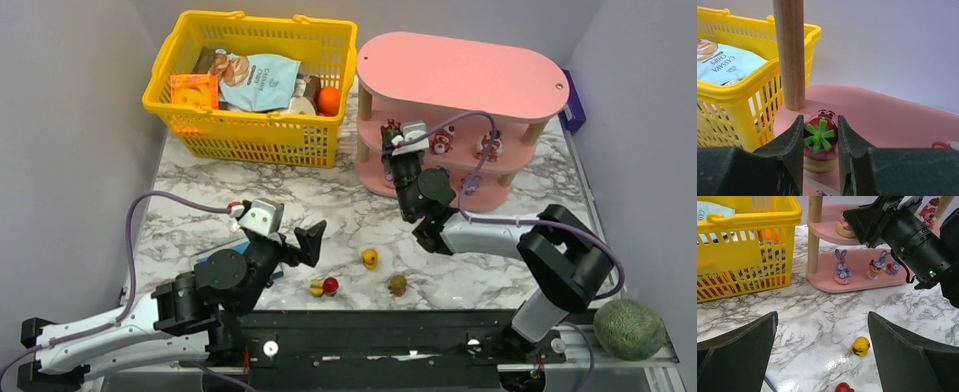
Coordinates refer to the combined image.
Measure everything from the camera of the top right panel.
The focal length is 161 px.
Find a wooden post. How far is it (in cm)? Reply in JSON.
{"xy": [789, 53], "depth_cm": 17.4}
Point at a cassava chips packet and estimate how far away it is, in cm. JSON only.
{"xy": [721, 65], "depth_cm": 40.8}
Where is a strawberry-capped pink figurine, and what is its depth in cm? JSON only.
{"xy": [820, 160], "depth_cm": 13.8}
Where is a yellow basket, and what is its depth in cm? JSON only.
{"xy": [738, 94], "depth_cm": 18.1}
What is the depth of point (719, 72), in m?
0.40
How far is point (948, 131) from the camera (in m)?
0.21
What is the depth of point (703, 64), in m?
0.39
